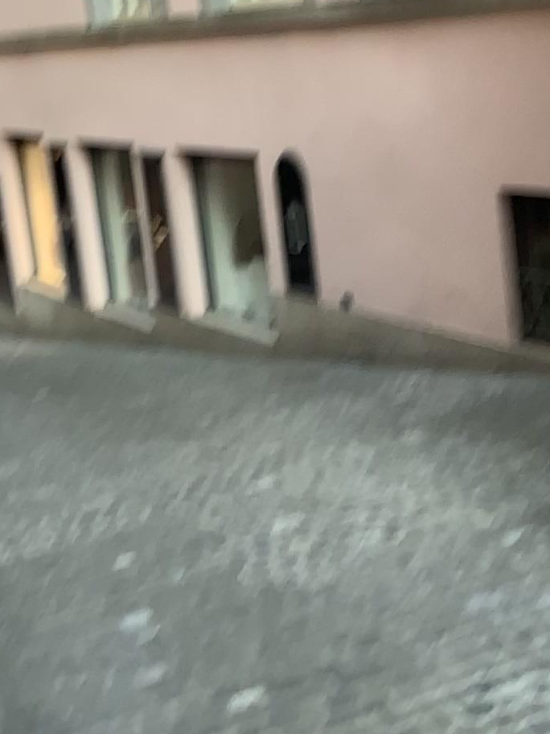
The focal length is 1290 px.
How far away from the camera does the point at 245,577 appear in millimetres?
4820

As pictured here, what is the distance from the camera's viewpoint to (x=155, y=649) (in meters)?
4.35

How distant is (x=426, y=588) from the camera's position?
4363mm

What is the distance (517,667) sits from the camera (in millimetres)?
3662
